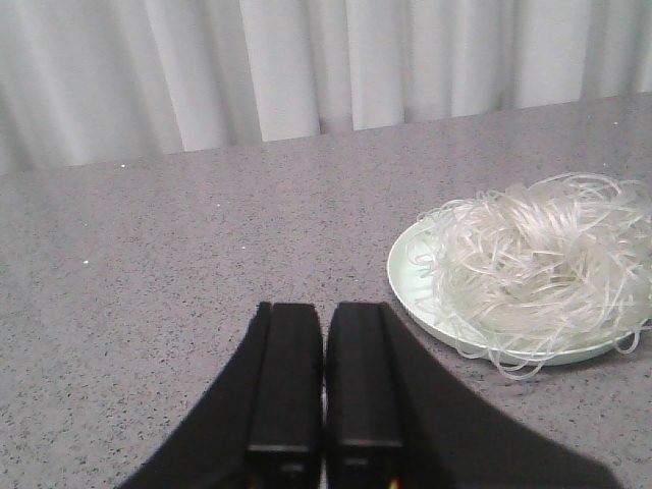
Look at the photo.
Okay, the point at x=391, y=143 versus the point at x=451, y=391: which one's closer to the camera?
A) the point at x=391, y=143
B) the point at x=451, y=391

B)

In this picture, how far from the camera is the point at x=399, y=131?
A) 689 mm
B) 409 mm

A)

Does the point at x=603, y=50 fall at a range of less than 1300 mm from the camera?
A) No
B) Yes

B)

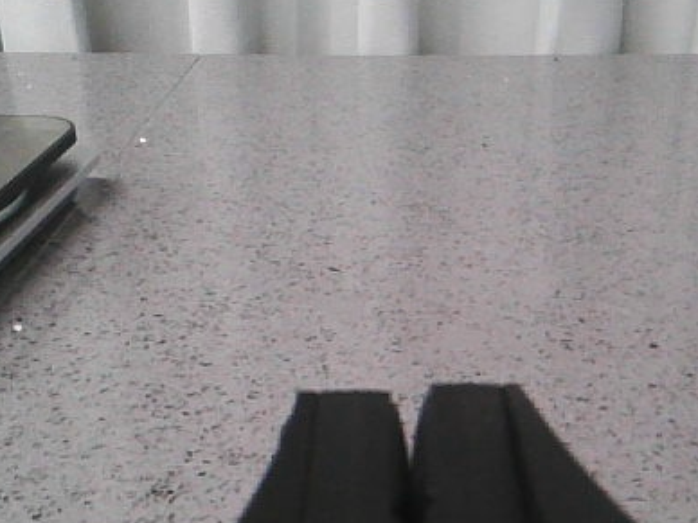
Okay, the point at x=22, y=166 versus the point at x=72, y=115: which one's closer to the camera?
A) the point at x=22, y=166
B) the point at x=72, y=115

A)

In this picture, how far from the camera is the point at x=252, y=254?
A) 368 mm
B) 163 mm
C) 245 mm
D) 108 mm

A)

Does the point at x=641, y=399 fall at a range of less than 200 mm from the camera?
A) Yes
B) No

B)

